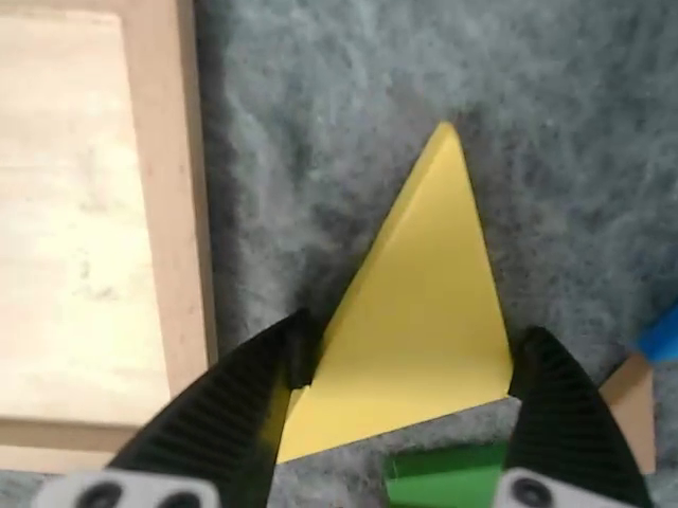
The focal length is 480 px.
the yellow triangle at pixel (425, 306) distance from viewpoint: 106 millimetres
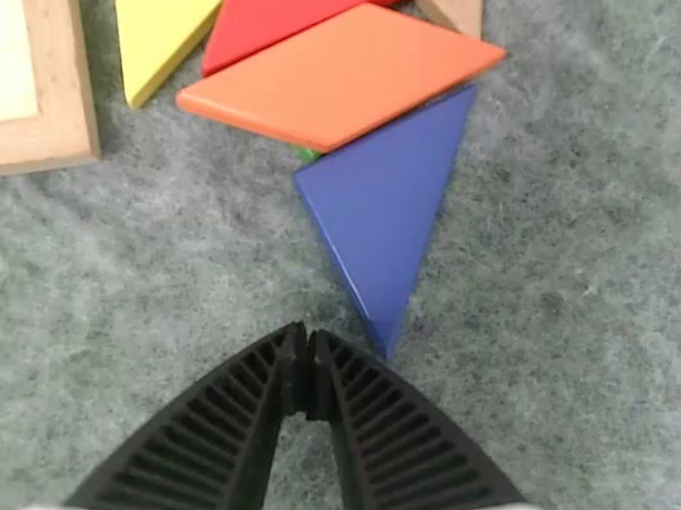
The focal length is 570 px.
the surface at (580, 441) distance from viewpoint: 143 millimetres
